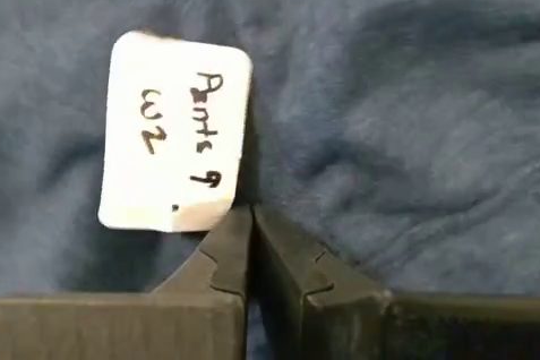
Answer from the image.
Input: In the picture, would the navy cloth seen at x=412, y=148 be moved right or left to get to the white label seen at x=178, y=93?
Output: left
Input: Which vertical direction in the image leads the gripper away from the navy cloth seen at x=412, y=148?
Output: down
Input: Does the white label need to move down or up in the image so that it reaches the navy cloth seen at x=412, y=148?
Output: down
